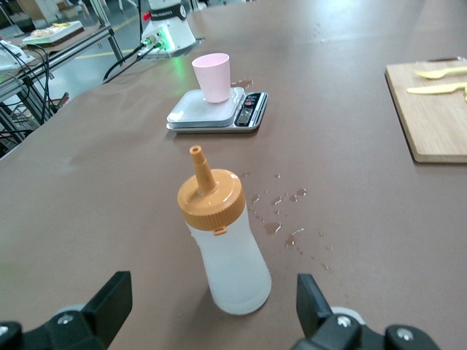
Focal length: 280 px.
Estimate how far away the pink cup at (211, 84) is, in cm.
57.2
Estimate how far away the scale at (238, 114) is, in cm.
60.9
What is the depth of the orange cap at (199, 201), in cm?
23.1
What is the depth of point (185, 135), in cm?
60.2
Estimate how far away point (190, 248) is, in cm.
38.2
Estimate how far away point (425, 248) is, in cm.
32.4
